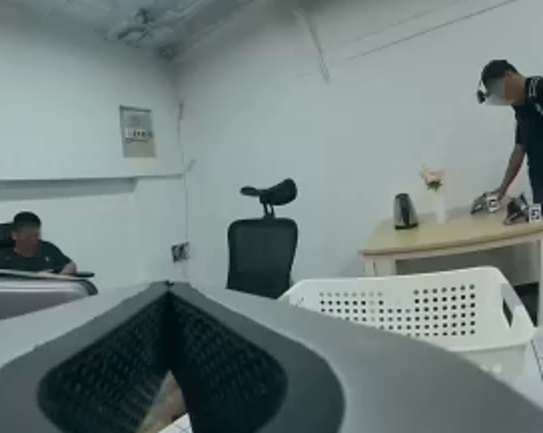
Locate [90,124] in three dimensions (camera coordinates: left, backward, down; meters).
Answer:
(1.694, -2.434, -0.842)

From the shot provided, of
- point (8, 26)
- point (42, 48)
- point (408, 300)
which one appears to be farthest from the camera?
point (42, 48)

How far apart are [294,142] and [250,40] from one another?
3.999ft

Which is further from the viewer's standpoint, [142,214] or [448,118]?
[142,214]

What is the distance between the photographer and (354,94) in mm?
2603

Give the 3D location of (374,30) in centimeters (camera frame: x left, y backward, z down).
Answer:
(-98.9, -240.8, -153.7)

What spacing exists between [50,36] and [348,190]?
10.291ft

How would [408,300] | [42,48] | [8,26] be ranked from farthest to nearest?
[42,48], [8,26], [408,300]

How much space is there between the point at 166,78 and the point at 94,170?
1.68 meters

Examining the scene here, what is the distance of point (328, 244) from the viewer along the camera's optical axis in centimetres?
293.7

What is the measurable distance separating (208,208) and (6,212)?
7.078 ft

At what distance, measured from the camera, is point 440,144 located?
2385mm

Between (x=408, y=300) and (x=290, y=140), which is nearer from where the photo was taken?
(x=408, y=300)

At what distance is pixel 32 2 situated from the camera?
5.678 feet

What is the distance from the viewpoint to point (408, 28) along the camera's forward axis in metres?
2.29

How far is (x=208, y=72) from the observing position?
10.617 feet

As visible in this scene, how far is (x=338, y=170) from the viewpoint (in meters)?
2.79

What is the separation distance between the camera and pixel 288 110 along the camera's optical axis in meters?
2.90

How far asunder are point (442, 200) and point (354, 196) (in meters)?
0.84

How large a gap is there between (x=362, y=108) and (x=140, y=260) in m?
2.60

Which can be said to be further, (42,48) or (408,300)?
(42,48)

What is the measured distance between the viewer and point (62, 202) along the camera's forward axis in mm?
2249

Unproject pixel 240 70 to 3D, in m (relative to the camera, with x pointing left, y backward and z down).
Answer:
(0.272, -3.045, -1.560)
